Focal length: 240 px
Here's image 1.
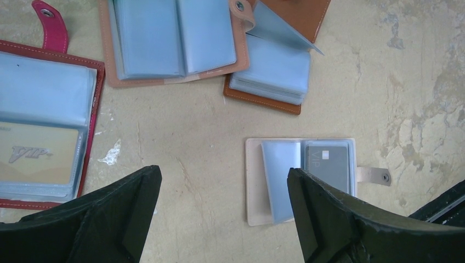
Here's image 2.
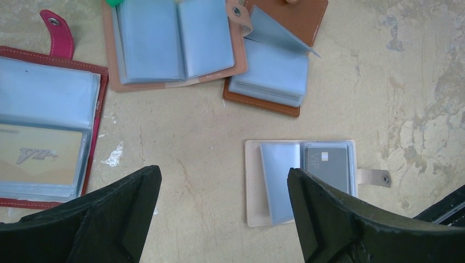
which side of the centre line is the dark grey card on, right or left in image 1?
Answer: right
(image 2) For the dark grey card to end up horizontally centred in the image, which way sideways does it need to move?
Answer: left
